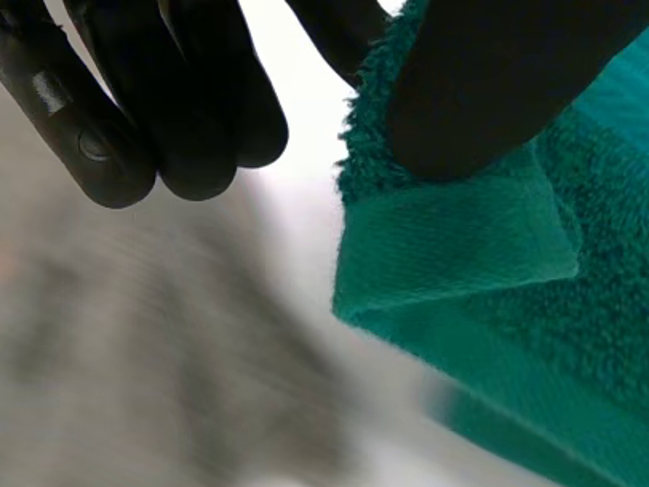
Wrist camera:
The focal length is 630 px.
Which is more close to camera, the surface at [246, 396] or the surface at [528, 468]? surface at [528, 468]
distance camera the surface at [50, 358]
Answer in cm. A rough figure will do. 34
So how far away from us is the surface at [261, 329] in this picture (cm)? A rough figure will do. 29
camera to the surface at [154, 431] distance pls
Answer in cm. A rough figure will do. 28
Find the depth of the surface at [374, 404]. Answer in cm. A rough figure will do. 27
